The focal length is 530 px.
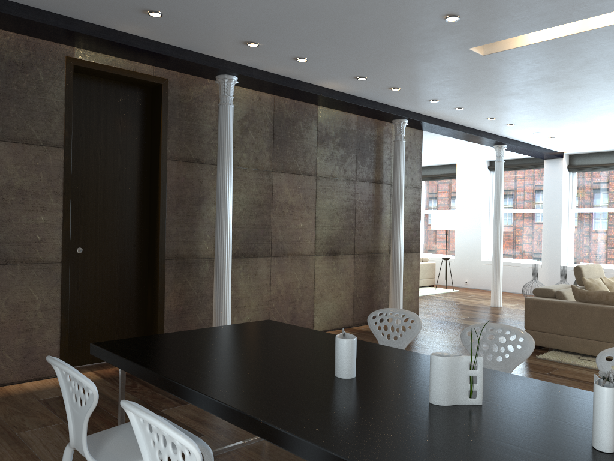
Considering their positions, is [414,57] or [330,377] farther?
[414,57]

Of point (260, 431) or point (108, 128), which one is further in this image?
point (108, 128)

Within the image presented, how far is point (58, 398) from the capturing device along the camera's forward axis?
13.4 ft

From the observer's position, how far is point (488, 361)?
2959 mm

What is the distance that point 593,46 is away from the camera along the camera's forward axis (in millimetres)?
4672

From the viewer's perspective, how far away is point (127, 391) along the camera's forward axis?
430cm

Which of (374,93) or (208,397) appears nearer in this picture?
(208,397)

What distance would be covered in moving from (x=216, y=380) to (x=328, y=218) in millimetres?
4885

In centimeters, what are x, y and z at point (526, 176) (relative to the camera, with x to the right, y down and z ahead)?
(494, -121, 1194)

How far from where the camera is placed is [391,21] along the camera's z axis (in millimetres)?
4212

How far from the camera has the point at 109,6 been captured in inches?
159

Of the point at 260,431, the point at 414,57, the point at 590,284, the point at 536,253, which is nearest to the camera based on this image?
the point at 260,431

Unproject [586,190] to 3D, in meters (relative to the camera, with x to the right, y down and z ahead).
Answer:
(5.79, -0.83, 11.01)

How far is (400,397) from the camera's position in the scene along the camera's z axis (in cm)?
199

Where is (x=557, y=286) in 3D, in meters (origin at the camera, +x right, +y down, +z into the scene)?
(3.05, 0.68, 6.48)

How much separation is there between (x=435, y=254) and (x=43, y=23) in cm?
1111

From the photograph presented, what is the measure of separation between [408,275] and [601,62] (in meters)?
4.02

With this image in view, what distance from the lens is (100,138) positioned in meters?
5.11

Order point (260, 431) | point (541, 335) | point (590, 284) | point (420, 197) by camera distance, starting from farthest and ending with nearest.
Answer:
point (420, 197) → point (590, 284) → point (541, 335) → point (260, 431)

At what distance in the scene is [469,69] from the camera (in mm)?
5409

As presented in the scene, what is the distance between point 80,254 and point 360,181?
3.80 meters

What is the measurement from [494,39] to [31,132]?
13.1 ft

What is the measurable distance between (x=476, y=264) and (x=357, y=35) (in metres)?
8.96
